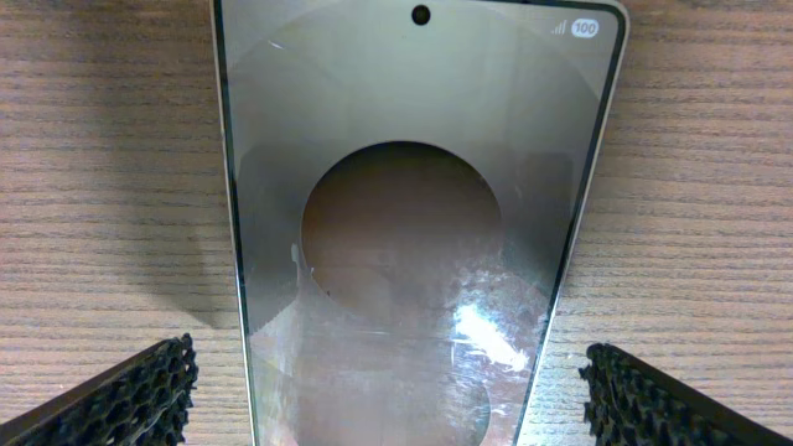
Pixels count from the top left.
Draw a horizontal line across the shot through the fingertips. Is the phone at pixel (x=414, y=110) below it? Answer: no
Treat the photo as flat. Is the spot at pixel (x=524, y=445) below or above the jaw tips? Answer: below
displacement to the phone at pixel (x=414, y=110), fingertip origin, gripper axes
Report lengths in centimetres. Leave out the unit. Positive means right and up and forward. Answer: [0.4, 5.6, 2.0]
